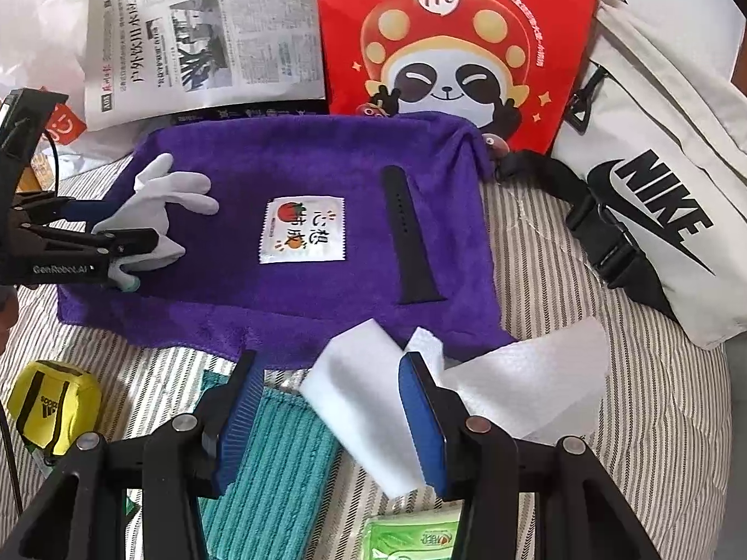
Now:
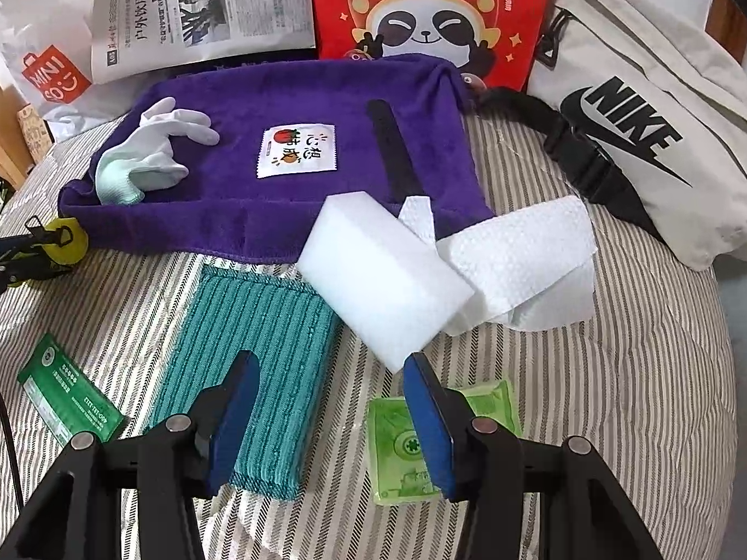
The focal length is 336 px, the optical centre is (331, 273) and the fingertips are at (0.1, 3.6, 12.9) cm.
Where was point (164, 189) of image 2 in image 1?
[161, 270]
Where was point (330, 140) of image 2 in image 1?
[339, 220]
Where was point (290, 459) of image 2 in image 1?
out of view
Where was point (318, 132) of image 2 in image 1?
[326, 209]
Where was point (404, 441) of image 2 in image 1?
[395, 559]
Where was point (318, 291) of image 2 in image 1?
[320, 416]
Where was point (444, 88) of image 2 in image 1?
[465, 157]
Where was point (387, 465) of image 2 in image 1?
out of view
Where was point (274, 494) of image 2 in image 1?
out of view
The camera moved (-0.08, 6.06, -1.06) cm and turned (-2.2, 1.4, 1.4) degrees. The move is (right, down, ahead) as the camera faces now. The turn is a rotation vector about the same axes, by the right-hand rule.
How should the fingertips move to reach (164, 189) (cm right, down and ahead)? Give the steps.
In image 1: (161, 270)
Lens distortion: too large to triangulate
Depth by eye ~ 26.1 cm
Right of the camera ~ -14.5 cm
Down from the camera ~ -7.3 cm
From the fingertips = (right, down, depth) - fingertips = (-14.5, -7.3, 26.1) - (0.1, 3.6, 12.9) = (-14.6, -10.9, 13.2) cm
Is that point where the fingertips would close? no
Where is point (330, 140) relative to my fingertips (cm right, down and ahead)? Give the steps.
In image 1: (339, 220)
Lens distortion: too large to triangulate
Depth by eye ~ 26.9 cm
Right of the camera ~ -0.1 cm
Down from the camera ~ -11.3 cm
From the fingertips = (right, down, depth) - fingertips = (-0.1, -11.3, 26.9) - (0.1, 3.6, 12.9) = (-0.2, -14.9, 14.0) cm
Is that point where the fingertips would close? no
